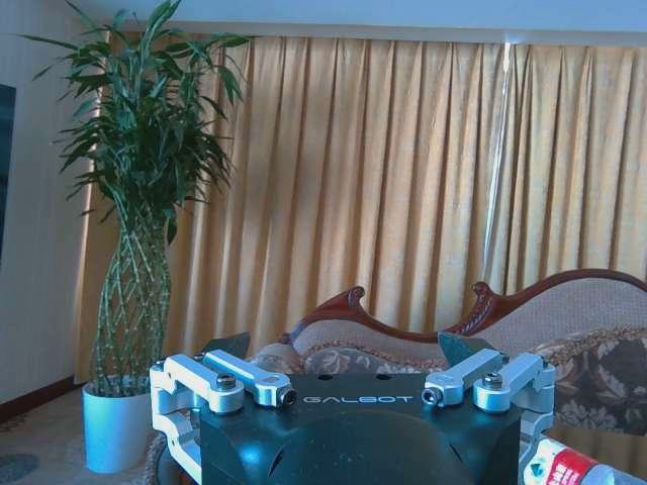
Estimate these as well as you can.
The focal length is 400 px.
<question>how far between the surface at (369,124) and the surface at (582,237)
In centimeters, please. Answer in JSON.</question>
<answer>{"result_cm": 140}</answer>
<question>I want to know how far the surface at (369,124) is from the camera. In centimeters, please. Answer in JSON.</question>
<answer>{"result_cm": 239}</answer>
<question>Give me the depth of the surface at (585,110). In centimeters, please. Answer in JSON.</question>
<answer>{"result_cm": 228}</answer>
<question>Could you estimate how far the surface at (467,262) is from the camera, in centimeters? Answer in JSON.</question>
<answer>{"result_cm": 229}</answer>
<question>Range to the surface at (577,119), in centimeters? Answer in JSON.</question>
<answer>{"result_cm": 228}</answer>
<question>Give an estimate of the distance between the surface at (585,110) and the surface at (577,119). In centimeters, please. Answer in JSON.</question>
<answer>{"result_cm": 7}</answer>
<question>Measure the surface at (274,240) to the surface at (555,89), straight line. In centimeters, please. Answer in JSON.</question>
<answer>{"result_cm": 188}</answer>
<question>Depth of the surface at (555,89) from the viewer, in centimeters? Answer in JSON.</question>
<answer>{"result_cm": 229}</answer>
